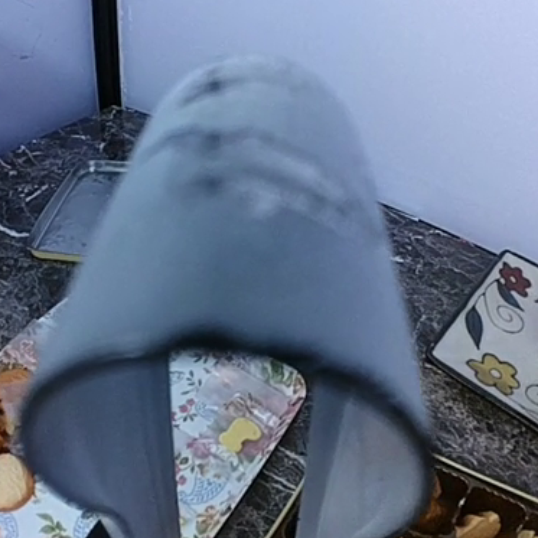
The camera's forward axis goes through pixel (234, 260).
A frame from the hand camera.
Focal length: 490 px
The camera defines the axes x right, y down, z forward. What's the position of the tan cookie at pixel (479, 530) relative to it in centimetres?

(14.3, 15.6, 23.3)

